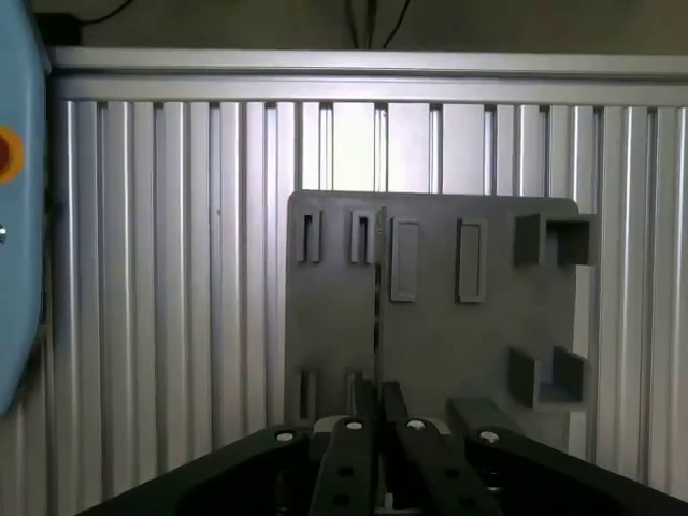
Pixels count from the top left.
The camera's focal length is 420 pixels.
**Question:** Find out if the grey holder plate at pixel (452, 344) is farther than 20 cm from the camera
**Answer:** Yep.

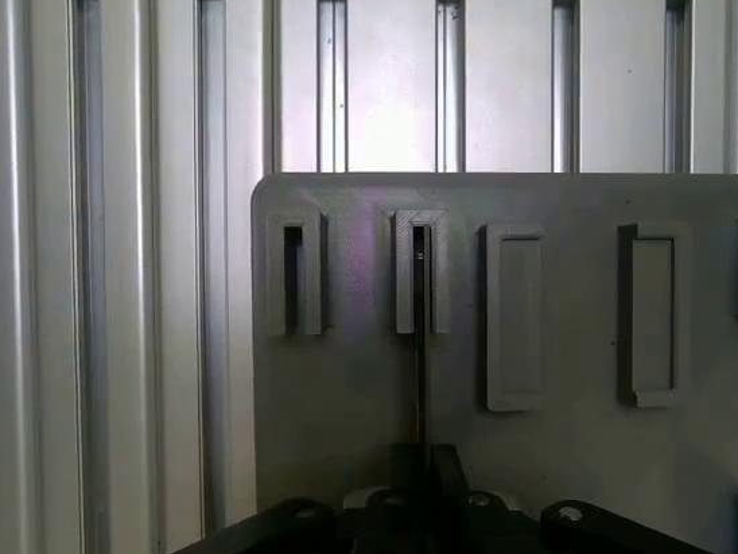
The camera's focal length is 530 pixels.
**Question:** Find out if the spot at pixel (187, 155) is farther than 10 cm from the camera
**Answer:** Yep.

